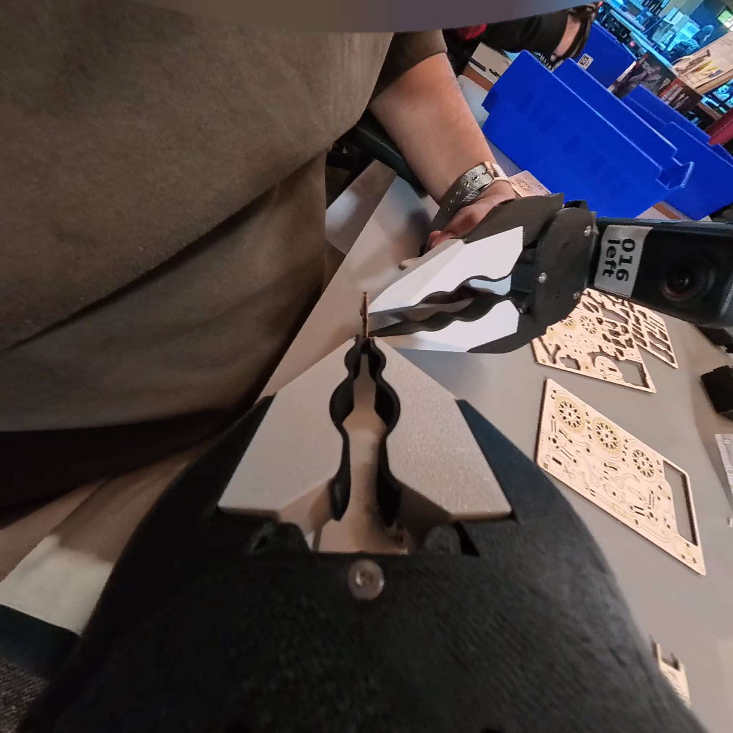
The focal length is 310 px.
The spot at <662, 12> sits 387.6 cm from the camera.
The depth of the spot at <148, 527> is 6.0 cm.
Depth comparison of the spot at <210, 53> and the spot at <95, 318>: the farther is the spot at <95, 318>.
